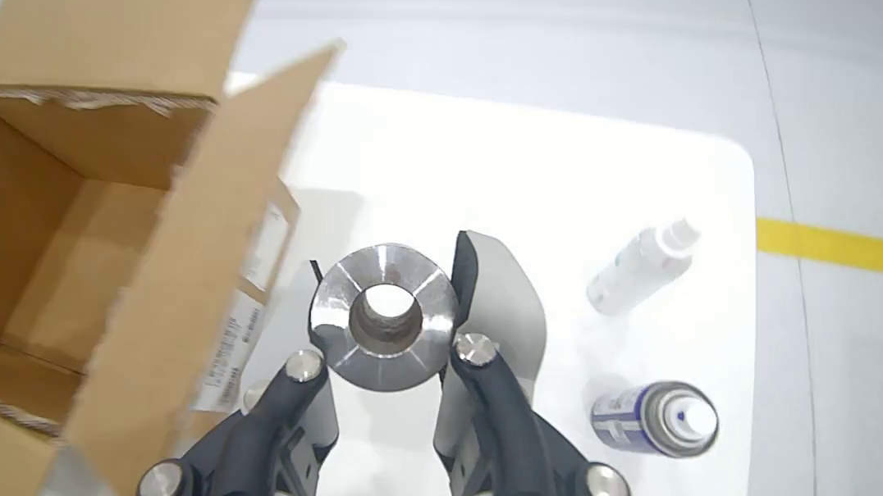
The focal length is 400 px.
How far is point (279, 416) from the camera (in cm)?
7.6
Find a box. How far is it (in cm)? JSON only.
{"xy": [44, 240], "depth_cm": 44.0}
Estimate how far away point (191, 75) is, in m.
0.276
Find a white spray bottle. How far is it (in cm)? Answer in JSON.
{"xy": [642, 269], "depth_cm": 26.4}
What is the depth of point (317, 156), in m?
0.444
